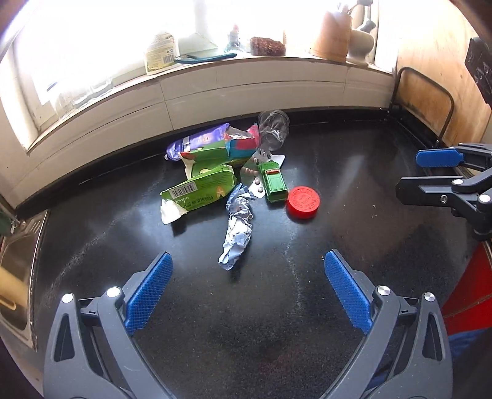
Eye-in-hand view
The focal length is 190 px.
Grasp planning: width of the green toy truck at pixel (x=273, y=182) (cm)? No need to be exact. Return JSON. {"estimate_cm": 3}
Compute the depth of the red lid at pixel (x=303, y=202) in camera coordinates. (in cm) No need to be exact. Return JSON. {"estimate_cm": 27}
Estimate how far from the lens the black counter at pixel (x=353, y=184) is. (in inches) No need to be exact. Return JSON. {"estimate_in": 12}
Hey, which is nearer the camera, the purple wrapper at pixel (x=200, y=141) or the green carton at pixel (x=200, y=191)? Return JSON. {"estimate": "green carton"}
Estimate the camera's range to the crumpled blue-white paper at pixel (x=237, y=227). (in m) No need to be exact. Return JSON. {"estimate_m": 0.24}
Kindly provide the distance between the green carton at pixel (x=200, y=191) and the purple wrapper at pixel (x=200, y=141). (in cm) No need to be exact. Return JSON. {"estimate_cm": 13}
